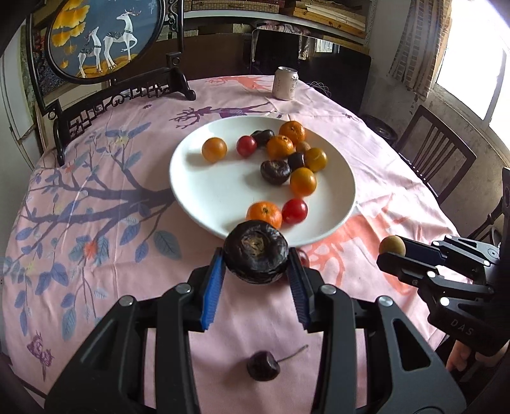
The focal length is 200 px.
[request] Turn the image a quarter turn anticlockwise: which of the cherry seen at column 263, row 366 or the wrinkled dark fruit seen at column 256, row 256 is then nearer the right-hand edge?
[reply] the cherry
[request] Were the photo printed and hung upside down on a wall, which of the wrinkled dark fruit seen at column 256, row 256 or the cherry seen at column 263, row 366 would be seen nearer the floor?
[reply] the wrinkled dark fruit
